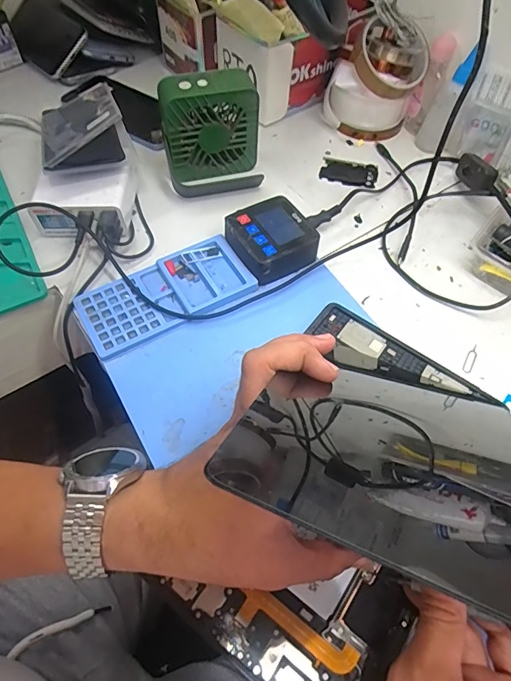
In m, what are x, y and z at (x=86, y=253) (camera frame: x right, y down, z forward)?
(-0.158, -0.081, 0.400)

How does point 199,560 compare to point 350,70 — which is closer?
point 199,560

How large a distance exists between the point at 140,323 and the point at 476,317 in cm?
30.3

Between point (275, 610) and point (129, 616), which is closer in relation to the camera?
point (275, 610)

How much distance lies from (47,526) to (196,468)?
8.6 cm

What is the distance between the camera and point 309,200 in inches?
18.89

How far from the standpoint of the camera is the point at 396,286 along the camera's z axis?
41.1 centimetres

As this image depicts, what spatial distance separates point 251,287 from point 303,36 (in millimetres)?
308

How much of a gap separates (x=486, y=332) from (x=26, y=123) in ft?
1.800

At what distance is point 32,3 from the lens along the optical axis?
1.973 feet

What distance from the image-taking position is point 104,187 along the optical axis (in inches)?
16.00

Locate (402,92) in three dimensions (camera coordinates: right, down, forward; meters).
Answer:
(0.170, -0.286, 0.493)

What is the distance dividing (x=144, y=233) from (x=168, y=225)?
0.114 ft

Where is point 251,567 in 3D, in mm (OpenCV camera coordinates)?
(-2, 124, 234)

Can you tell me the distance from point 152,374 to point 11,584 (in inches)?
10.60

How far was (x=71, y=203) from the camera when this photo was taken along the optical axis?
1.304 feet

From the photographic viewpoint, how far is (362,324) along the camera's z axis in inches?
14.69

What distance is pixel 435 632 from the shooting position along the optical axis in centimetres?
21.5

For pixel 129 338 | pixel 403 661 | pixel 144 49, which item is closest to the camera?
pixel 403 661

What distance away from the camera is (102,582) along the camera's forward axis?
445 millimetres

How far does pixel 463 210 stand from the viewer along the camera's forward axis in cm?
47.0

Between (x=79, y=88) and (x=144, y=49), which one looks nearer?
(x=79, y=88)

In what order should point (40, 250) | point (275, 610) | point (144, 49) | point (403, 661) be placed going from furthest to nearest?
point (144, 49)
point (40, 250)
point (275, 610)
point (403, 661)
